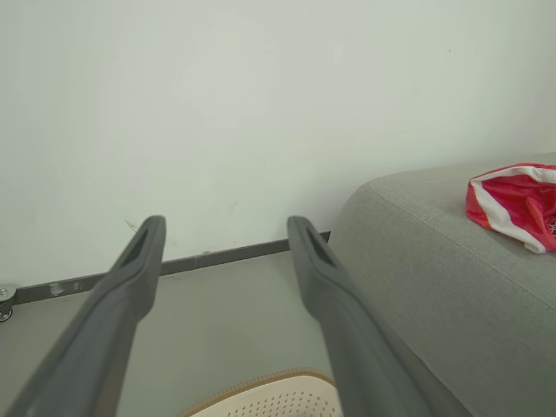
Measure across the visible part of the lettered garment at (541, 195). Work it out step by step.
Real span ≈ 13.2 cm
Opposite edges: (535, 252), (545, 164)
Apparent span = √((545 - 535)² + (252 - 164)²) = 89 px
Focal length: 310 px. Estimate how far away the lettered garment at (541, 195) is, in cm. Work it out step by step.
Depth = focal length × real span / apparent span = 310 × 13.2 / 89 = 46.0 cm
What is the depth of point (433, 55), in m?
0.797
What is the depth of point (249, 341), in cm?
70.8
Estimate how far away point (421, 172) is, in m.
0.700
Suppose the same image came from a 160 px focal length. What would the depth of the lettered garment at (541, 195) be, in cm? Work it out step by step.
Depth = focal length × real span / apparent span = 160 × 13.2 / 89 = 23.7 cm
